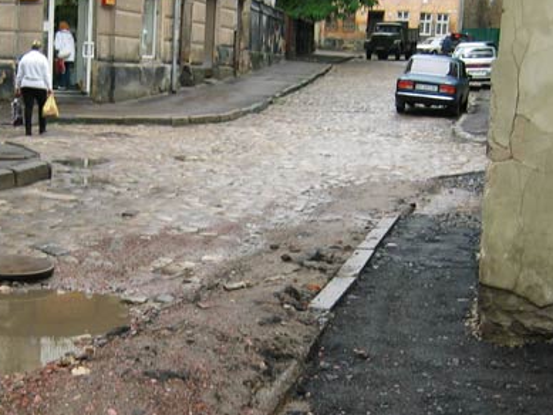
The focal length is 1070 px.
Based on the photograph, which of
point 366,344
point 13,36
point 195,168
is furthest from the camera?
point 13,36

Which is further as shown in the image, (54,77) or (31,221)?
(54,77)

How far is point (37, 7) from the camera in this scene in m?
24.8

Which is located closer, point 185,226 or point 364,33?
point 185,226

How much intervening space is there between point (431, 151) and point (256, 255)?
11487 mm

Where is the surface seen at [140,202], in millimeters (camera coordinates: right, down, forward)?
(-1634, -61, 12731)

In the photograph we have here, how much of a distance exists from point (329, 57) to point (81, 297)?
157 ft

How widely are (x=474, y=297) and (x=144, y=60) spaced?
21.5 meters

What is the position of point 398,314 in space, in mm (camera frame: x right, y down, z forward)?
(868, 768, 7686)

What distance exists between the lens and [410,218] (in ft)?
39.4

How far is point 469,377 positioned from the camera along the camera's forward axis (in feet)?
20.7

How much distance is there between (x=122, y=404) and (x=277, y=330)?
182cm

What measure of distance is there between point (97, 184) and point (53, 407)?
29.0ft

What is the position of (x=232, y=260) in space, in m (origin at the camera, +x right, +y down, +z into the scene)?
(-0.40, 0.49, 9.74)

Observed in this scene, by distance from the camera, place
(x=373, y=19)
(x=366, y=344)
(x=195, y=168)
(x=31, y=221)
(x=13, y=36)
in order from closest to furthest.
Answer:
(x=366, y=344) < (x=31, y=221) < (x=195, y=168) < (x=13, y=36) < (x=373, y=19)

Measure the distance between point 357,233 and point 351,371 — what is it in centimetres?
481

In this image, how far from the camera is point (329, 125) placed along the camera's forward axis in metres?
25.6

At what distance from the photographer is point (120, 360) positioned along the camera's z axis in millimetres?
6163

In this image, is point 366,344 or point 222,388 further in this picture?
point 366,344

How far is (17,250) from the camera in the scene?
9.66 metres

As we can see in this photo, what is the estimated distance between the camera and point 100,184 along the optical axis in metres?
14.1

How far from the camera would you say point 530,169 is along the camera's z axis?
6.68 metres

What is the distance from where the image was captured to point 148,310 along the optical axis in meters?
7.85
